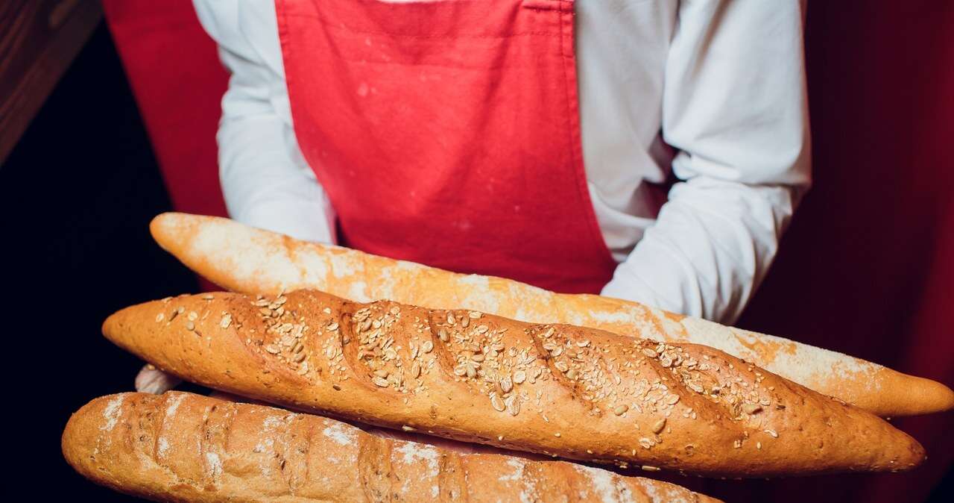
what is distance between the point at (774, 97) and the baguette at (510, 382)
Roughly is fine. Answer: 272 millimeters
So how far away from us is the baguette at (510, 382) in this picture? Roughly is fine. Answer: 615 millimeters
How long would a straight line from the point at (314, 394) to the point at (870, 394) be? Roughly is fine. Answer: 352 millimeters
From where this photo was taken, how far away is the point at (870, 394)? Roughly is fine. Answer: 638 millimeters
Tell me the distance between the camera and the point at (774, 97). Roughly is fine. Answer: 691 millimeters
